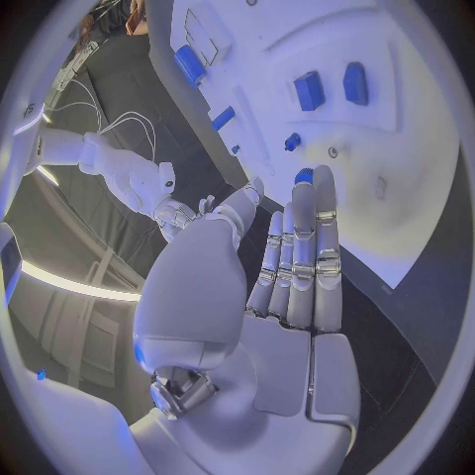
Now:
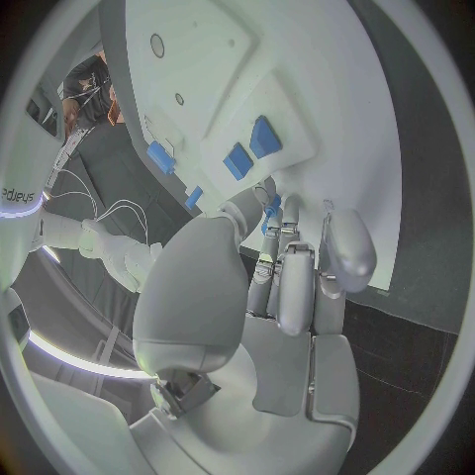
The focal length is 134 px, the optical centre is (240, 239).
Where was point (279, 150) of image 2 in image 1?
[362, 105]
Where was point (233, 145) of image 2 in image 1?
[306, 72]
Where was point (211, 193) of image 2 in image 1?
[245, 119]
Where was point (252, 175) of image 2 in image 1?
[317, 115]
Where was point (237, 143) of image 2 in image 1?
[314, 72]
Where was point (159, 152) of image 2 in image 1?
[189, 59]
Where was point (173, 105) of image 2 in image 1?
[238, 3]
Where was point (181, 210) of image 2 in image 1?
[192, 136]
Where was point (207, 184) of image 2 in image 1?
[244, 108]
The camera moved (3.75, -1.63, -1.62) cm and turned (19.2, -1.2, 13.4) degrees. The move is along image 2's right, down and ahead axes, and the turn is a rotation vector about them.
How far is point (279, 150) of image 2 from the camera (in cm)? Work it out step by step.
Same point in image 1: (362, 105)
Lens distortion: too large to triangulate
Depth by eye ~ 9.0 cm
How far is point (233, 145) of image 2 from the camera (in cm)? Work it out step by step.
Same point in image 1: (306, 72)
Lens distortion: too large to triangulate
Depth by eye ~ 11.7 cm
